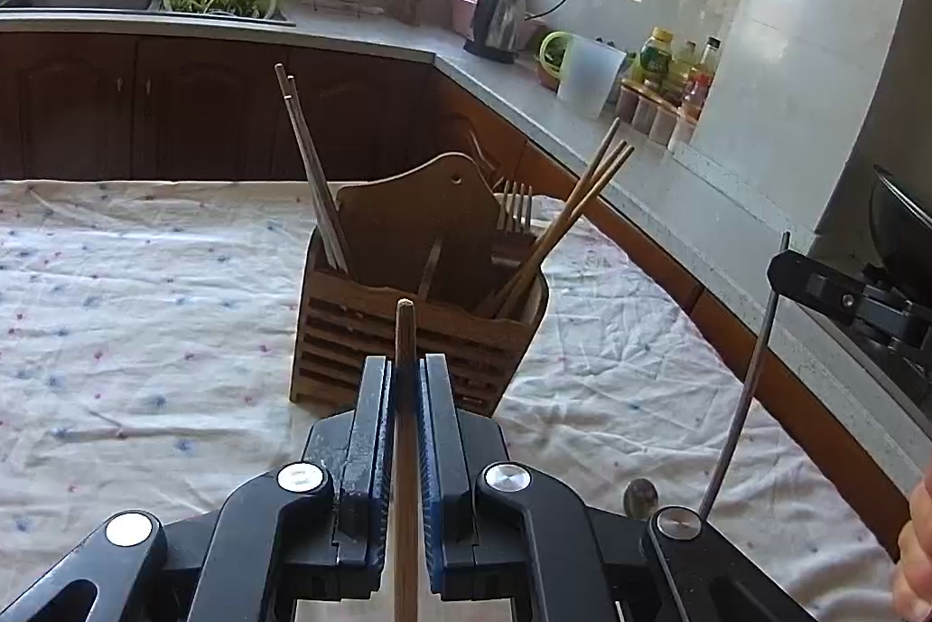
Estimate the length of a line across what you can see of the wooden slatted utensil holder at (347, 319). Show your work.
Physical size ≈ 14.4 cm
Edges: (299, 314), (523, 356)
Size in pixels = sqrt((523 - 299)^2 + (356 - 314)^2) = 228 px
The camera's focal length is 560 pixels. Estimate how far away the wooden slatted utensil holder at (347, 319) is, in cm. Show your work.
Depth = focal length * physical size / size in pixels = 560 * 14.4 / 228 = 35.4 cm
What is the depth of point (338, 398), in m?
0.379
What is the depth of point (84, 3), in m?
1.305
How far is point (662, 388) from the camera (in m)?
0.482
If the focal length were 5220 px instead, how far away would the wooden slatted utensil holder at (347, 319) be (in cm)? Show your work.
Depth = focal length * physical size / size in pixels = 5220 * 14.4 / 228 = 329.7 cm
